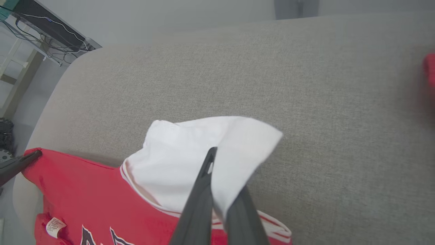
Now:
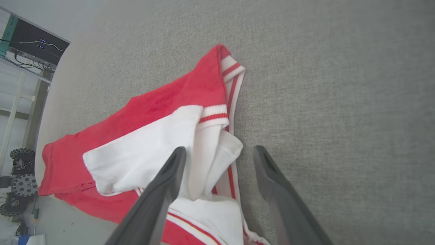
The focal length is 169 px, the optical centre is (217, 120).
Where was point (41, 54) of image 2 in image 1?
[45, 28]
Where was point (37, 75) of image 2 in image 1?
[34, 44]
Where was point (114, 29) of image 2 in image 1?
[146, 105]
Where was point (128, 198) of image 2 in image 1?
out of view
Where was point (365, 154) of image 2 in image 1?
out of view
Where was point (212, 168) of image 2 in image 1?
out of view
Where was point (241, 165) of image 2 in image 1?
out of view
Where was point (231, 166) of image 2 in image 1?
out of view
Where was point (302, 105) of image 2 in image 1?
out of view
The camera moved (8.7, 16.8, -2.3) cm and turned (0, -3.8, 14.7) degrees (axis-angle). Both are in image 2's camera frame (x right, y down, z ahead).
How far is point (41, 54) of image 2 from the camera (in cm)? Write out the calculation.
Match in image 1: (45, 28)
Lens distortion: too large to triangulate
Depth by eye ≈ 115.5 cm
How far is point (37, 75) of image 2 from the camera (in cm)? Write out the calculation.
Match in image 1: (34, 44)
Lens distortion: too large to triangulate
Depth by eye ≈ 132.4 cm
